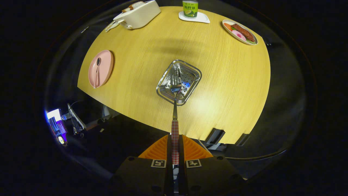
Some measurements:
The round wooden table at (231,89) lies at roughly 9.8 in from the camera.
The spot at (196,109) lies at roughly 11.1 in from the camera.
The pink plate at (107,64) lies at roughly 11.0 in from the camera.
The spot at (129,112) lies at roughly 12.2 in from the camera.
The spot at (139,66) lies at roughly 10.9 in from the camera.
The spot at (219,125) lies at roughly 11.1 in from the camera.
